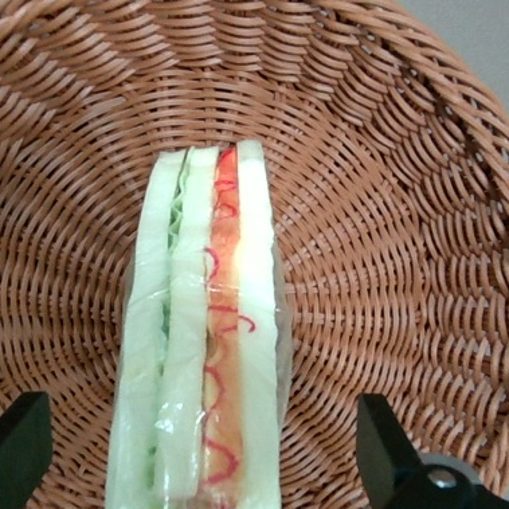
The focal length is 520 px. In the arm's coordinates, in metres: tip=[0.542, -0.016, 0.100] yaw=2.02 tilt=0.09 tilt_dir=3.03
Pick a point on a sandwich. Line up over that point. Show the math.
Sandwich: pixel (222, 361)
Spot straight below the gripper: (208, 400)
Offset right in the image ≈ 0.005 m
Offset up in the image ≈ 0.014 m
Image right, in the arm's axes = (cos(yaw), sin(yaw)) = (cos(2.02), sin(2.02)) = (-0.434, 0.901)
Image up, in the arm's axes = (-sin(yaw), cos(yaw)) = (-0.901, -0.434)
Move = offset right × image right + offset up × image up = 0.005 × (-0.434, 0.901) + 0.014 × (-0.901, -0.434) = (-0.015, -0.002) m
Goal = tip + move = (0.542, -0.016) + (-0.015, -0.002) = (0.527, -0.018) m
Length of the move = √((-0.015)² + (-0.002)²) = 0.015 m
Already lined up (within 0.02 m)? 0.015 < 0.02, so yes
